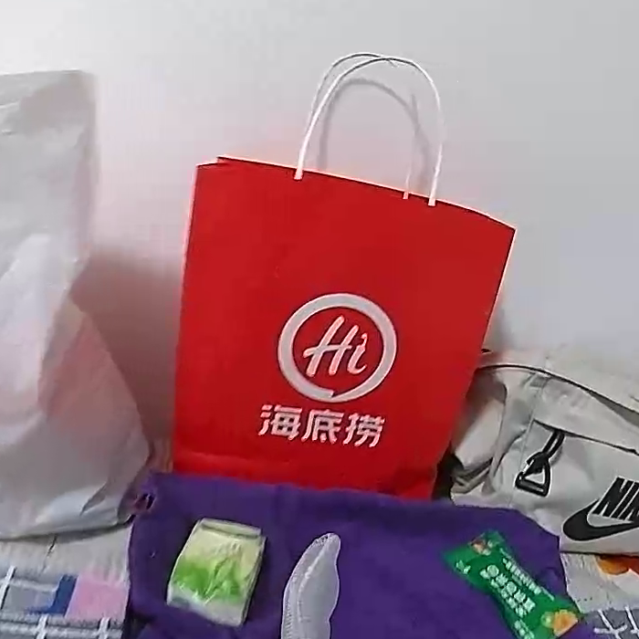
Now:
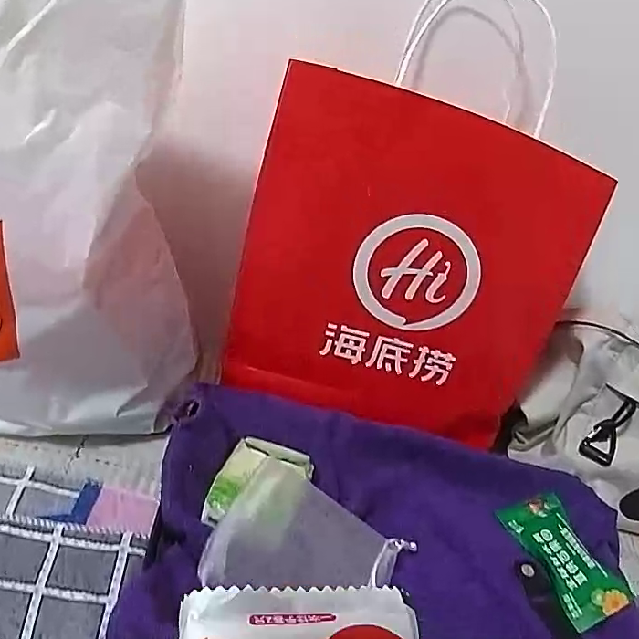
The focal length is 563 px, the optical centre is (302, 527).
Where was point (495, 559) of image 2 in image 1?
[445, 600]
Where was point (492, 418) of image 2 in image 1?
[427, 469]
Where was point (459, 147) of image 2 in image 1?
[361, 226]
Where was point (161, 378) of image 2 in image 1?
[118, 473]
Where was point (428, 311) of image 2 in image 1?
[352, 382]
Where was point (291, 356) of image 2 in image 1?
[233, 439]
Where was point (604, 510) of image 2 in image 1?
[547, 538]
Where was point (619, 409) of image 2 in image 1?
[549, 440]
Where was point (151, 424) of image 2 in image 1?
[114, 517]
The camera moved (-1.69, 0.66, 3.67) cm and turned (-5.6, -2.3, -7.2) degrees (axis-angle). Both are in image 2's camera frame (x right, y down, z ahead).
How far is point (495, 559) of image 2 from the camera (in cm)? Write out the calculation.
In image 1: (445, 600)
Lens distortion: too large to triangulate
Estimated depth ≈ 39.9 cm
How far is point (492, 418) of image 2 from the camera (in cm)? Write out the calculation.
In image 1: (427, 469)
Lens distortion: too large to triangulate
Estimated depth ≈ 42.4 cm
